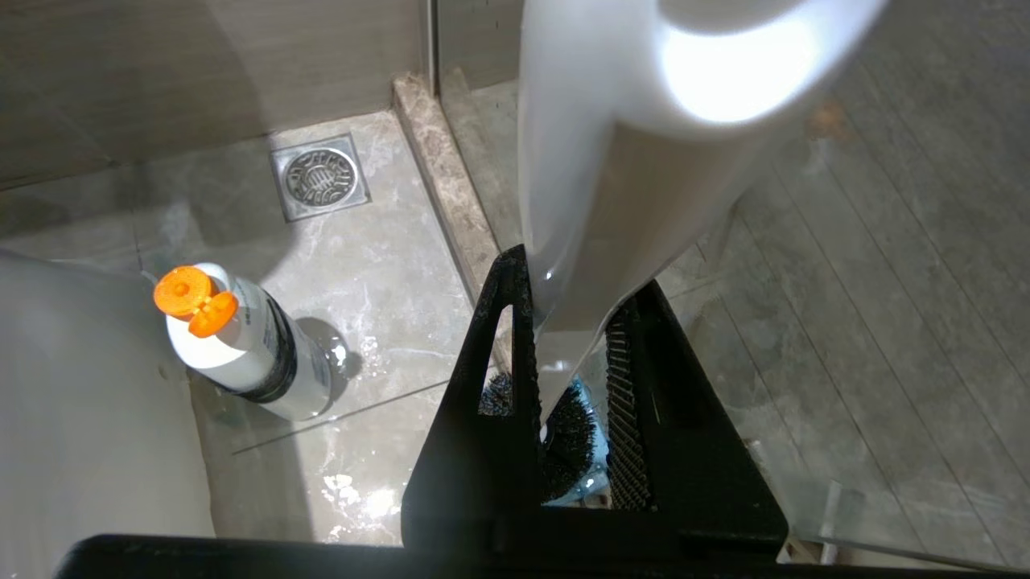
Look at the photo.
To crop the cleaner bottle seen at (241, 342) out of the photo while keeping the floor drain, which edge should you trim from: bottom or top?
bottom

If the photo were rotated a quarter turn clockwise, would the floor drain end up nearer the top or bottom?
top

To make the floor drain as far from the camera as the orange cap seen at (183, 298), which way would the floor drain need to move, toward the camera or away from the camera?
toward the camera

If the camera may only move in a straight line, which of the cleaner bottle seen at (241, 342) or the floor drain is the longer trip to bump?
the floor drain

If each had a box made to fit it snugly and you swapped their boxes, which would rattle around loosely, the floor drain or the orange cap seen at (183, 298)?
the orange cap

